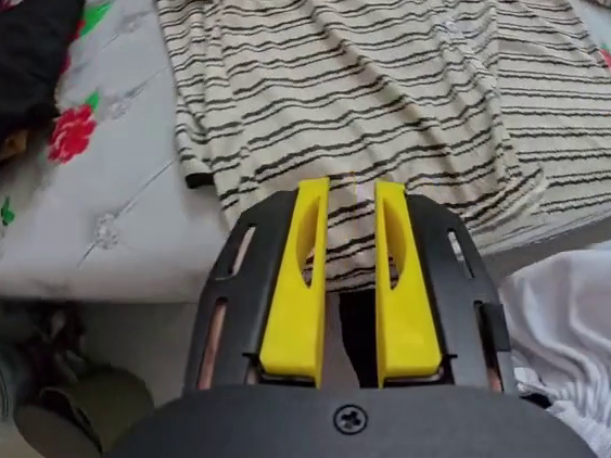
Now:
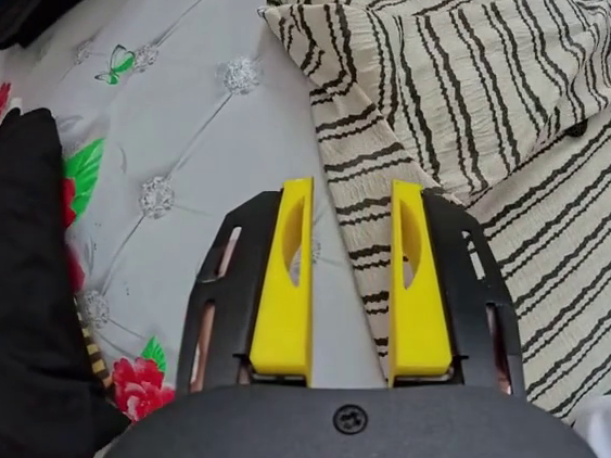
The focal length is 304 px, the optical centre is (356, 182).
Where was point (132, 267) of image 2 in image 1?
[103, 54]
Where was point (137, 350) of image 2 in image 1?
[80, 99]
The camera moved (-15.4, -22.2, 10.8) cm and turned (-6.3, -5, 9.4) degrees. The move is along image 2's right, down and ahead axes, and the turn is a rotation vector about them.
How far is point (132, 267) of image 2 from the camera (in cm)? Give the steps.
In image 1: (103, 54)
Lens distortion: too large to triangulate
Depth by eye ~ 20.9 cm
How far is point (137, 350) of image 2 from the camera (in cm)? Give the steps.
In image 1: (80, 99)
Lens distortion: too large to triangulate
Depth by eye ~ 19.4 cm
